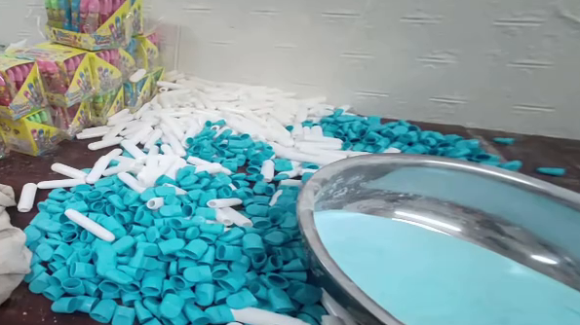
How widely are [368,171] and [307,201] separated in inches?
6.36

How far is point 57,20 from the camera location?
0.530m

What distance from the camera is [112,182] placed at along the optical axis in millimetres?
447

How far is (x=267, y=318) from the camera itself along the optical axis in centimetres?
33.2

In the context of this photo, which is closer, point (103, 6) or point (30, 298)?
point (30, 298)

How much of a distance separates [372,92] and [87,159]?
0.771 m

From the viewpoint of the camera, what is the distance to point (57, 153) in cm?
52.2

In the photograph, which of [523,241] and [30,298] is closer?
[30,298]

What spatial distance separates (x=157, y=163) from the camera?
1.704ft

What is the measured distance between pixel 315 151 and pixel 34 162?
58.0 centimetres

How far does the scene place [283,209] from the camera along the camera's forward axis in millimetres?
478

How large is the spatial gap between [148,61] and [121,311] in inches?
30.79

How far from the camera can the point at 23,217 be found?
35.4 centimetres

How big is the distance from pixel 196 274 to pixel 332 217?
234mm

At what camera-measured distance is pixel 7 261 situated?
0.244m

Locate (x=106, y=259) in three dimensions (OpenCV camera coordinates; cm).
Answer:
(-20.1, 15.5, 30.8)

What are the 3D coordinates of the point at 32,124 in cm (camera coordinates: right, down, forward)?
(-46.1, -11.1, 46.3)

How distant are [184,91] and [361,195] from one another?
0.570 meters

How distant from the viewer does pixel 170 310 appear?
0.294 metres

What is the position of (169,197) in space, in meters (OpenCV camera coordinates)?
(-0.157, 0.063, 0.413)
